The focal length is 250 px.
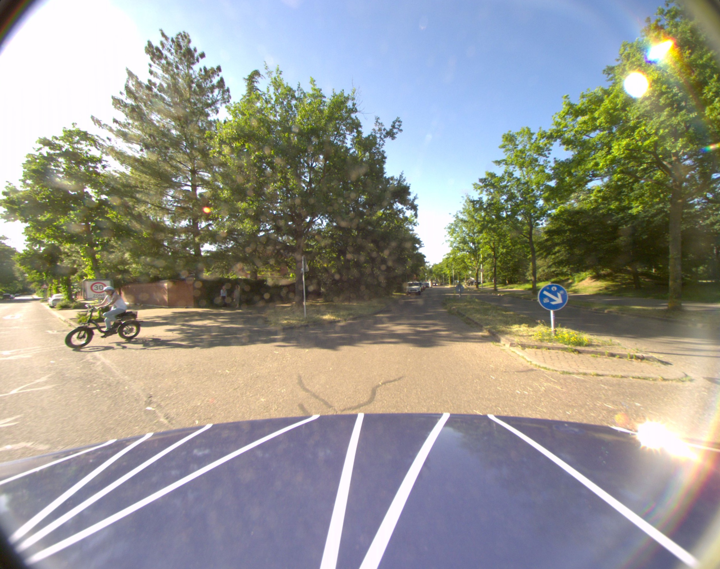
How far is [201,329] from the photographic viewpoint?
10.4 metres

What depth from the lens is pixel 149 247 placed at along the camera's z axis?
14.3m

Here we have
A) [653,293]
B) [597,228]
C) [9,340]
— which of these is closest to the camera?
[9,340]

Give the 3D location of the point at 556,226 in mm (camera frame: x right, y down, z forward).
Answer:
(17949, -5572, 23274)

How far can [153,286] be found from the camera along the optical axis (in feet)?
64.6

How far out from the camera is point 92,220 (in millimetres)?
11426

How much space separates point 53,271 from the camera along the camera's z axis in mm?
22445

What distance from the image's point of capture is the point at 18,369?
223 inches

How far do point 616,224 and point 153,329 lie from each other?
29672mm

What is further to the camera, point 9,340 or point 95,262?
point 95,262

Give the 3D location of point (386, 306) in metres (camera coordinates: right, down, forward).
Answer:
(1.67, 1.30, 16.79)

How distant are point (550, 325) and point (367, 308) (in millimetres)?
9764

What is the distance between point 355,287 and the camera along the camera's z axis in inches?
755

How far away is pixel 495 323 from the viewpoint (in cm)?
824

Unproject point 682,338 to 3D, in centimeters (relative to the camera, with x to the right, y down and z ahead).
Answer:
(832, 133, 655)

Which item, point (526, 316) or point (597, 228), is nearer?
point (526, 316)

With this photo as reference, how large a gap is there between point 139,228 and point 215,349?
11.0 m

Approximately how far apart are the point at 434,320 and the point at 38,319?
24398 millimetres

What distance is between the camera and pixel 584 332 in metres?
7.37

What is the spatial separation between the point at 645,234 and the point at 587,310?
1298cm

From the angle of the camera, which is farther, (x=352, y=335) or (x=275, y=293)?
(x=275, y=293)

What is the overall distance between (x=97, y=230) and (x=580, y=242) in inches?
1220

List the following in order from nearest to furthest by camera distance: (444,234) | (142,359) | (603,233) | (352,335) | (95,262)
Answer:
(142,359) → (352,335) → (95,262) → (603,233) → (444,234)
